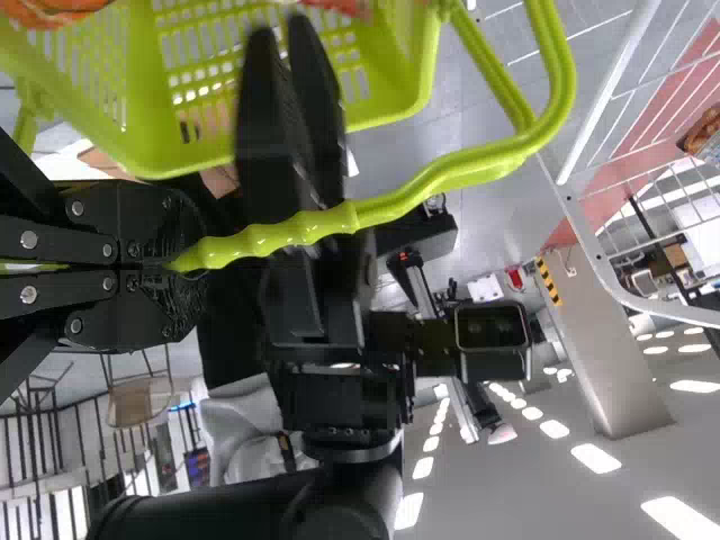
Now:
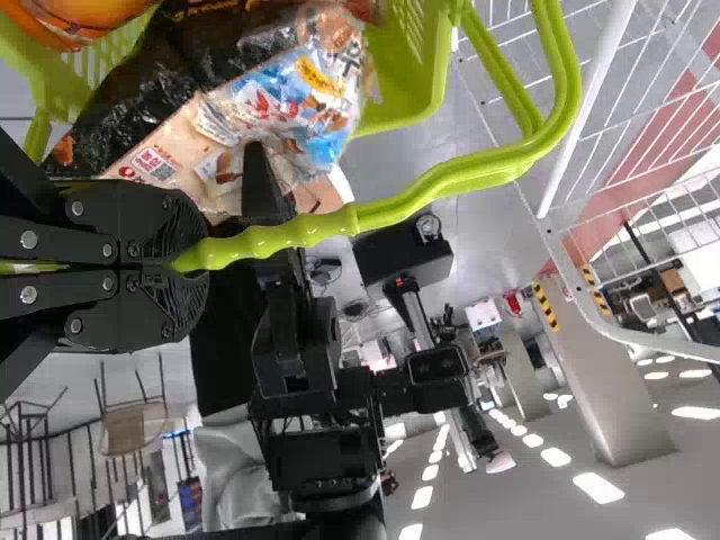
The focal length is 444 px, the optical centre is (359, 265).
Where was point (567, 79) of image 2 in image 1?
moved
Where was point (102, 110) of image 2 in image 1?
moved
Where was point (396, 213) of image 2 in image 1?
moved
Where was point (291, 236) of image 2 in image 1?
moved
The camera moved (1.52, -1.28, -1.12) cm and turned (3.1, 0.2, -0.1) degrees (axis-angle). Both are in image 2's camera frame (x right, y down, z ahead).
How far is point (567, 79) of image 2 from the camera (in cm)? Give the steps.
Same point in image 1: it moved, so can't triangulate
Estimated depth: about 20.5 cm
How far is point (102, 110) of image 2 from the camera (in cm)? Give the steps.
Same point in image 1: it moved, so can't triangulate
Estimated depth: about 24.6 cm
